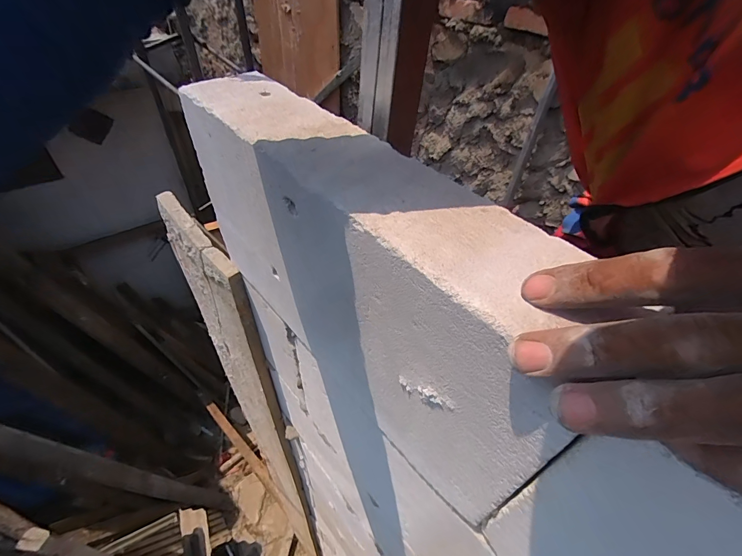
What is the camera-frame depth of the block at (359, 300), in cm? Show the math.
Edge pixels: (186, 85), (537, 469)
Real size across the line of sight ≈ 41.0 cm
Size in pixels = √((537 - 186)² + (469 - 85)²) = 520 px
Focal length ≈ 370 px
Distance = focal length · real size / size in pixels = 370 · 41.0 / 520 = 29.2 cm
